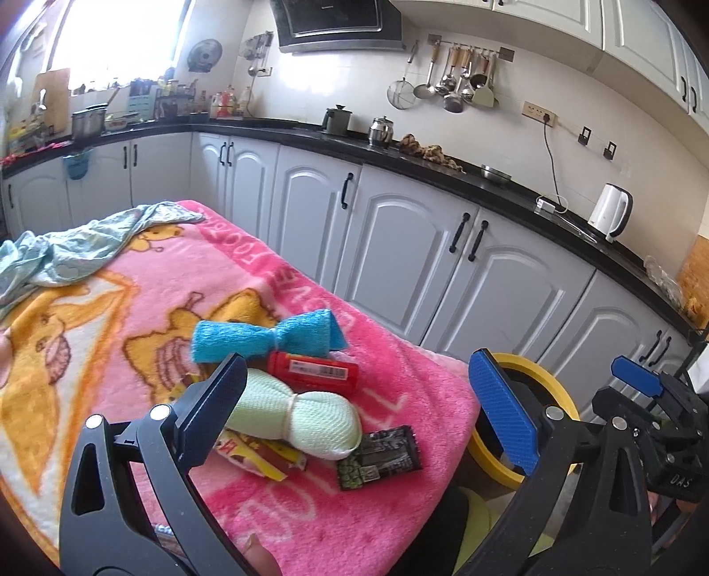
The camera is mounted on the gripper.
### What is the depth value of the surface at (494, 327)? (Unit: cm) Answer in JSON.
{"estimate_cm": 77.5}

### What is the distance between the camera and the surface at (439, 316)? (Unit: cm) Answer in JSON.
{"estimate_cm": 87.4}

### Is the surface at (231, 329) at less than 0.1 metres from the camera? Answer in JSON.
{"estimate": false}

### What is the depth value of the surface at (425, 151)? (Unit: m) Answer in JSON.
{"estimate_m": 1.055}

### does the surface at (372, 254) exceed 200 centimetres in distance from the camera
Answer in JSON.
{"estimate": false}

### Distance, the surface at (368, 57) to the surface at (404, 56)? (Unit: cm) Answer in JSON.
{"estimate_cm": 21.4}

